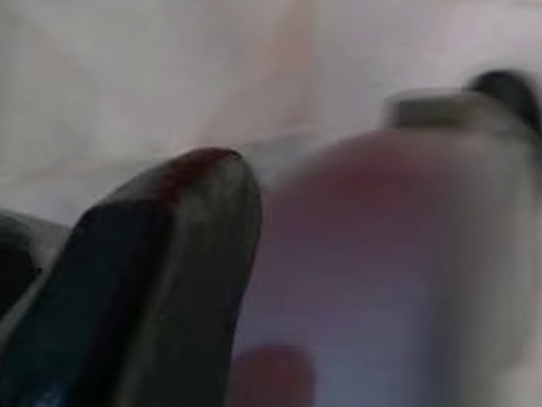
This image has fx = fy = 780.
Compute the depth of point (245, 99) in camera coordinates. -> 65.3 centimeters, roughly.
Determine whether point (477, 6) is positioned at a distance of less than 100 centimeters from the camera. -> yes
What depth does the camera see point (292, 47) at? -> 63.1 centimeters, roughly.
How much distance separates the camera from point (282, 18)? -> That's 62.9 centimeters.
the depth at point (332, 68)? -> The camera is 62.1 centimeters from point (332, 68).
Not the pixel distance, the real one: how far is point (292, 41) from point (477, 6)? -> Approximately 15.3 centimeters.
